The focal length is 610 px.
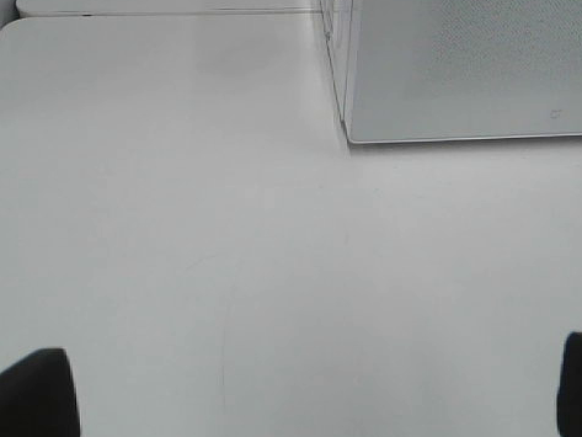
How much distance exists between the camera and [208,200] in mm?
502

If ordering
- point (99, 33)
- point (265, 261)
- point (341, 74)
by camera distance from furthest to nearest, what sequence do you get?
1. point (99, 33)
2. point (341, 74)
3. point (265, 261)

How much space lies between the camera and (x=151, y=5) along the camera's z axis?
0.711 meters

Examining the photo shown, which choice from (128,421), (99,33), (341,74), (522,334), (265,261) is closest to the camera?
(128,421)

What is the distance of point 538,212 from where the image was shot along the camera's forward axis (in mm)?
486

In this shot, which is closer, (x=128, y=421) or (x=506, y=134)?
(x=128, y=421)

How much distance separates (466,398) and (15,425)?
1.085 ft

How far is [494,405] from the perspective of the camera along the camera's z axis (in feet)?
1.238

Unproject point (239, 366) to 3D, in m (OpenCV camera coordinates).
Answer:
(-0.034, 0.097, 0.399)

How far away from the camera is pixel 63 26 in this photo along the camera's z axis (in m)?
0.683

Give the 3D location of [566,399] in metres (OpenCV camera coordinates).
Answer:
(0.054, 0.035, 0.117)

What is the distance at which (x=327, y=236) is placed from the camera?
47.4 cm

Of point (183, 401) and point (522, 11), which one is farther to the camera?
point (522, 11)

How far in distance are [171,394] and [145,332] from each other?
51 mm

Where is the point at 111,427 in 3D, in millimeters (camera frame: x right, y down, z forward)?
(-108, 126, 373)

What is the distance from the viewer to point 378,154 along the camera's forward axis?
1.760 feet

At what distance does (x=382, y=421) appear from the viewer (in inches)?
14.62

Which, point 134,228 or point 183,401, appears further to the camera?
point 134,228

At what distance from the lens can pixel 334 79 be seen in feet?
1.903

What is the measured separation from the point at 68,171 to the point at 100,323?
0.534 ft

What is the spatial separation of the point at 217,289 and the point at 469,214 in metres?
0.210

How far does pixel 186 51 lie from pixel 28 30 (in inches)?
7.07

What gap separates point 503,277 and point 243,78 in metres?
0.326
